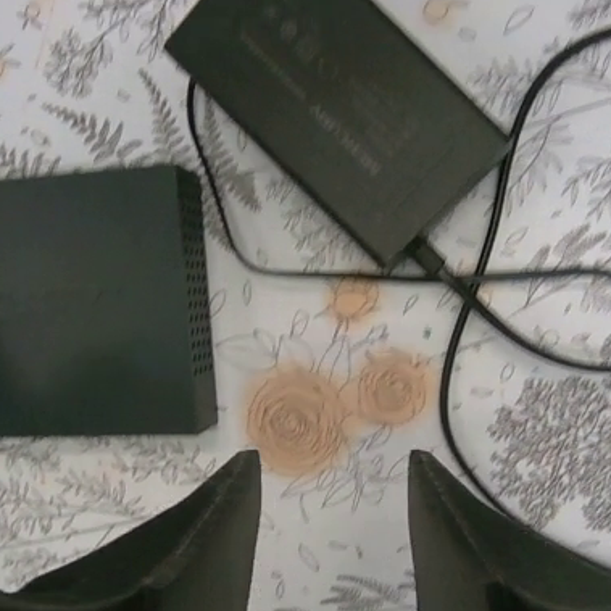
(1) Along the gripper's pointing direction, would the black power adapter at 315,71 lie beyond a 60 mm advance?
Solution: Yep
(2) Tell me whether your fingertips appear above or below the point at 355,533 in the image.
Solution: Above
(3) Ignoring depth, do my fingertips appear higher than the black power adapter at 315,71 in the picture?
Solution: Nope
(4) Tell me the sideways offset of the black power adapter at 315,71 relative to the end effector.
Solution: 7 mm to the left
